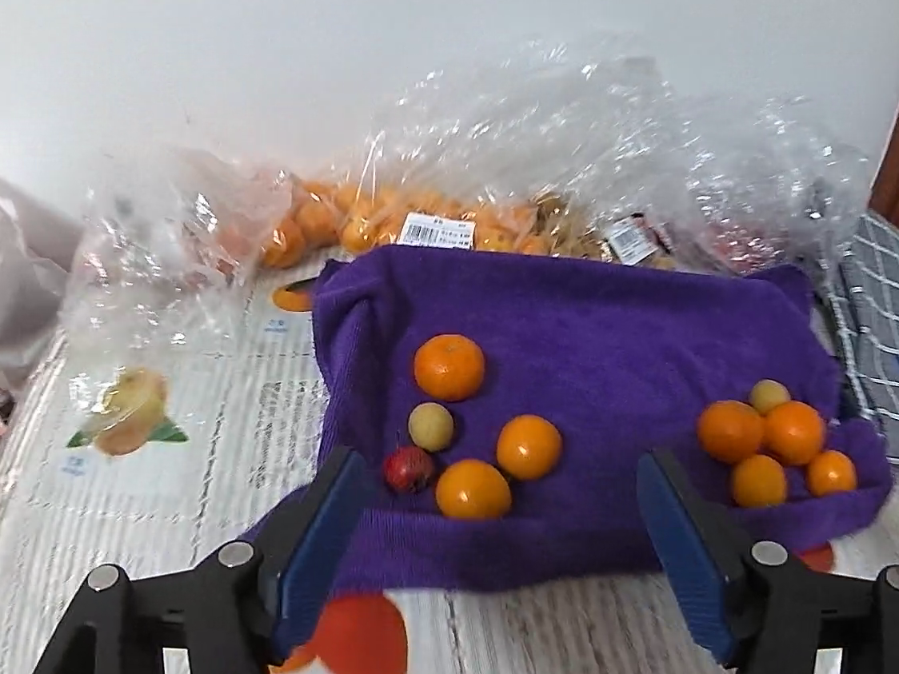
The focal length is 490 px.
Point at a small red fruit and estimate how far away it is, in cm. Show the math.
Location: (405, 468)
Opposite edges: (391, 452), (425, 486)
Apparent span = √((425 − 391)² + (486 − 452)²) = 48 px
Actual span ≈ 2.3 cm
Distance from the camera = focal length × actual span ÷ apparent span = 490 × 2.3 ÷ 48 = 23.5 cm
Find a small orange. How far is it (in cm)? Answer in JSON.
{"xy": [730, 428], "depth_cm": 25.7}
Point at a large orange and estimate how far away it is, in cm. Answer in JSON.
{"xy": [792, 428], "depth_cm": 25.4}
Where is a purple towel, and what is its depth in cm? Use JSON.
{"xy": [614, 352], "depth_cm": 33.3}
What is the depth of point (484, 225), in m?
0.381
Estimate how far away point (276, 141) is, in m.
0.404
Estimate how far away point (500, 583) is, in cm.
20.2
